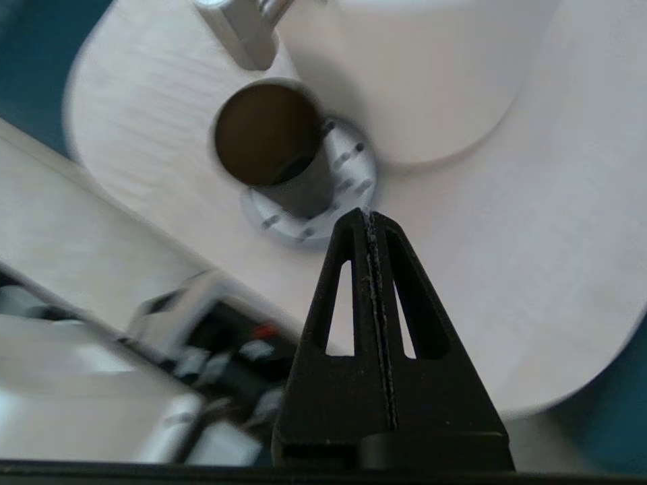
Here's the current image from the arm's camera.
- measured depth of the spot at [457, 180]: 41.2 centimeters.
- 3D distance between the spot at [295, 236] and the spot at [36, 76]: 89.5 centimeters.
- distance from camera to the spot at [586, 439]: 63.6 centimeters.
- the spot at [558, 387] depth from viewpoint: 37.3 centimeters.
- range to the spot at [36, 76]: 94.4 centimeters.
- depth to the spot at [491, 163]: 40.8 centimeters.
- the spot at [586, 439] ↔ the spot at [457, 180] distance: 49.1 centimeters.
